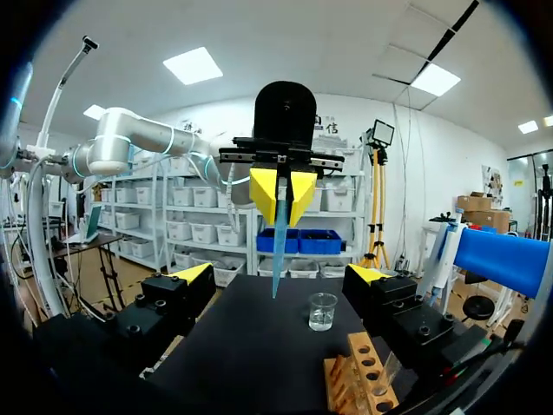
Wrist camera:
Input: What's the depth of the spot at (205, 185) in this frame? Round it.
Output: 2.4 metres
Input: Depth to the spot at (378, 203), please. Round it.
Output: 2.1 metres
Input: I'm trying to tell which is farther from the camera, the spot at (351, 215) or the spot at (196, 110).
Output: the spot at (196, 110)
Input: Depth of the spot at (327, 139) from the viewer? Round it.
Output: 2.3 metres
